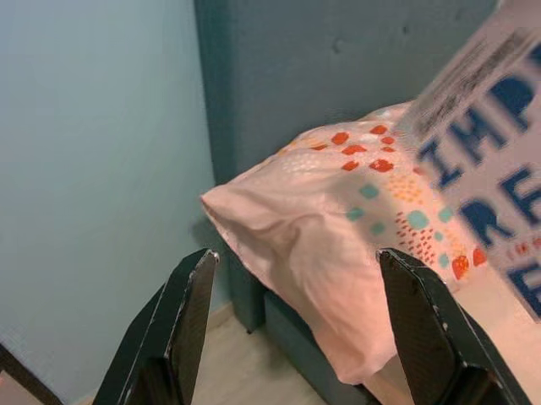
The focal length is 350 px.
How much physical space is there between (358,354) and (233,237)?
0.871 ft

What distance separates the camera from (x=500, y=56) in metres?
0.245

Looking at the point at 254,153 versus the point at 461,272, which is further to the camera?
the point at 254,153

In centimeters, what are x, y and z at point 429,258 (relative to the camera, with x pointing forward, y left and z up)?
(43.1, -19.7, -7.1)

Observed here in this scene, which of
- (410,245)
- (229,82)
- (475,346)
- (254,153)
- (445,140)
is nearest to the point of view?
(475,346)

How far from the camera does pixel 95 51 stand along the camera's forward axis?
16.71 inches

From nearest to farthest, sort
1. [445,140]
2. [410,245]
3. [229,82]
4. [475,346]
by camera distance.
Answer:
[475,346], [445,140], [410,245], [229,82]

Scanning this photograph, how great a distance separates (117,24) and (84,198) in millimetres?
250

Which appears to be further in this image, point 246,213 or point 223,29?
point 246,213

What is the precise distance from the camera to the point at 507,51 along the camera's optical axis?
241mm

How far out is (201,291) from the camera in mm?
96

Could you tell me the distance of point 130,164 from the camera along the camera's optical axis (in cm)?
53.4

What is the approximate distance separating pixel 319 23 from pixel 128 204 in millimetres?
422

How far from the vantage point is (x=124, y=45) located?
1.453 ft

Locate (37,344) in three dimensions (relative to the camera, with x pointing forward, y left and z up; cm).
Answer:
(59.6, 40.9, -24.9)

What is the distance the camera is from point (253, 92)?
0.513m

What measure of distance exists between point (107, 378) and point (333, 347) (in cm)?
45.7

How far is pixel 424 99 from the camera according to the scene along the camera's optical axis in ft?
1.031

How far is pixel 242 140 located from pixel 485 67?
0.363 meters

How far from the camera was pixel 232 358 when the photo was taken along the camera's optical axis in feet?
2.894

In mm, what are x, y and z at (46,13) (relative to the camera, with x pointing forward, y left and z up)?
(377, 249, 207)

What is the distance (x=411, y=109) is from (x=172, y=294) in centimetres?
31.5
